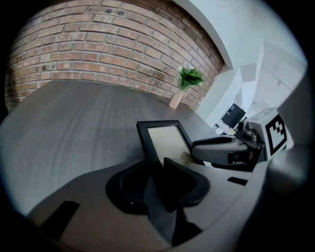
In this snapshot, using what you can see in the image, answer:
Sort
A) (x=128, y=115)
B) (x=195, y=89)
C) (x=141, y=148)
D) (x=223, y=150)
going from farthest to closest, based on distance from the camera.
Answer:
(x=195, y=89) → (x=128, y=115) → (x=141, y=148) → (x=223, y=150)

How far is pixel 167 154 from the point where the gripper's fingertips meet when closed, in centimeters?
1.6

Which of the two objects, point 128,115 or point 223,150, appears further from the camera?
point 128,115

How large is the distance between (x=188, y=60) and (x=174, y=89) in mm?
266

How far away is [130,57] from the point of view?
33.9cm

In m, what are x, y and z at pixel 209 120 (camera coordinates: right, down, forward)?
(0.680, -0.047, 0.839)

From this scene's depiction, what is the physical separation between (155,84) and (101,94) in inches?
14.73

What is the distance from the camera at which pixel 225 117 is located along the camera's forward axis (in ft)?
4.152

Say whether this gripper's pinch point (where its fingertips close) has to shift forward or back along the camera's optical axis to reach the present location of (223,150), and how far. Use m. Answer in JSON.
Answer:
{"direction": "back", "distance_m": 0.022}

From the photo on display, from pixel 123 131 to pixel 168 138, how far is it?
12.3cm

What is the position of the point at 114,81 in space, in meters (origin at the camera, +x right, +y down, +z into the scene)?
(-0.275, -0.272, 0.396)

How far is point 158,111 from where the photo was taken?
14.14 inches

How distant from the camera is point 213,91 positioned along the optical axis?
0.723 m

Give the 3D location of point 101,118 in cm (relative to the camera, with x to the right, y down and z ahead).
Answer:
(-15.9, -1.5, 18.2)

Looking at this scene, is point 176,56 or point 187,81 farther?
point 176,56

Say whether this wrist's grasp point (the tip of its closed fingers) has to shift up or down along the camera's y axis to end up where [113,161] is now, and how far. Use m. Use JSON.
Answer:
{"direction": "down", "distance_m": 0.019}

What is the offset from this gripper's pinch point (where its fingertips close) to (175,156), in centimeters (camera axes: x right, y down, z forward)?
(2.6, 0.5, 1.4)

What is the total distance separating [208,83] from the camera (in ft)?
2.262

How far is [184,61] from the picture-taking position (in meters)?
0.454

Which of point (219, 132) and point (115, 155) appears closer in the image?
point (115, 155)

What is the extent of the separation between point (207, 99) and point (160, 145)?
969 millimetres

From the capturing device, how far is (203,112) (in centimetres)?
84.0

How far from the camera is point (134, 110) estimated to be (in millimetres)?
281

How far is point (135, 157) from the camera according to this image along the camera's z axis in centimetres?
14.5

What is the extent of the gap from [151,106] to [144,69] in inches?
10.80

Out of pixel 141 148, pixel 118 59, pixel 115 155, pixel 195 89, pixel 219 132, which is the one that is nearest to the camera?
pixel 115 155

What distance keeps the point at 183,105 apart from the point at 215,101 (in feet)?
1.406
